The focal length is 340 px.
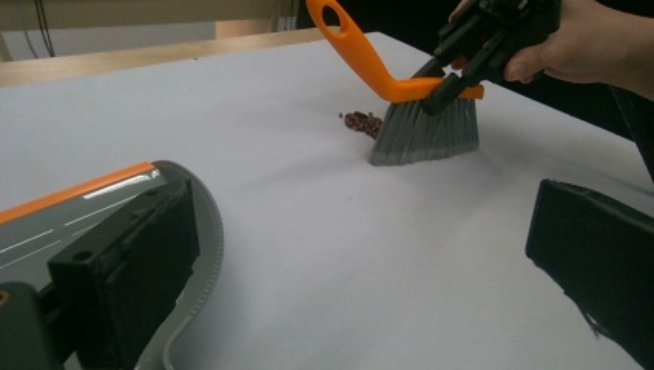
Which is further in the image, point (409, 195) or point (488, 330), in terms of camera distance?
point (409, 195)

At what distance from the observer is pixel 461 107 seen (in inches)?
13.43

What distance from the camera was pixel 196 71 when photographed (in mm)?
395

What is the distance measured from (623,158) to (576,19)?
25.2 cm

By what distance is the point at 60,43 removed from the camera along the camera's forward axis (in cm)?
121.6

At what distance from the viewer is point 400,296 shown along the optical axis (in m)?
0.21

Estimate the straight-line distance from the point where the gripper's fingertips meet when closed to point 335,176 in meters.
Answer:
0.18

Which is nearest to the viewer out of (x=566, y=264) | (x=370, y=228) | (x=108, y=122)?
(x=566, y=264)

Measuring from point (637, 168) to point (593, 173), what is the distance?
8.7 cm

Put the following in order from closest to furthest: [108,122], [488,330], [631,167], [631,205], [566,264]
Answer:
[566,264], [488,330], [108,122], [631,205], [631,167]

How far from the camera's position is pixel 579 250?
77 mm

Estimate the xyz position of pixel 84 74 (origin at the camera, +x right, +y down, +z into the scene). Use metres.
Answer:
(-0.271, -0.123, 0.370)

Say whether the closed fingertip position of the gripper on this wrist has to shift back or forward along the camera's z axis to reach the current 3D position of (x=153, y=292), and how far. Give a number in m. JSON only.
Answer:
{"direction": "back", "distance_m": 0.044}

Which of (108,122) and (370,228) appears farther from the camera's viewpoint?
(108,122)

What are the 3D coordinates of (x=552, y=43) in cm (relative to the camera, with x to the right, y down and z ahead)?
(19.0, -11.9, 27.9)

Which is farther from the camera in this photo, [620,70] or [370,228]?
[620,70]

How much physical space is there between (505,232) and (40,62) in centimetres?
51.0

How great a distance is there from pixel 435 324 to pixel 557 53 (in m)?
0.25

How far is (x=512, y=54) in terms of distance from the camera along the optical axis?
0.28 metres

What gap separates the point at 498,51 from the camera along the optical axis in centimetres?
27.8

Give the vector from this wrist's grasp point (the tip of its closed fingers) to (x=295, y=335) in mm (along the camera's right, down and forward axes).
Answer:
(-27, 78, 66)

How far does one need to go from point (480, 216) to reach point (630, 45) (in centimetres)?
19.4

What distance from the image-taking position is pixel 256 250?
215 mm

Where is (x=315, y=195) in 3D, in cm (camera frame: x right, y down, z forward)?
(-0.9, 0.8, 26.5)

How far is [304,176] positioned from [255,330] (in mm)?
136

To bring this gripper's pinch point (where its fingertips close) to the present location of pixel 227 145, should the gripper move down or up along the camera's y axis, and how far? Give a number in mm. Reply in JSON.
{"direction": "up", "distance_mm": 37}

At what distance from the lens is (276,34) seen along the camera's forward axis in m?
0.60
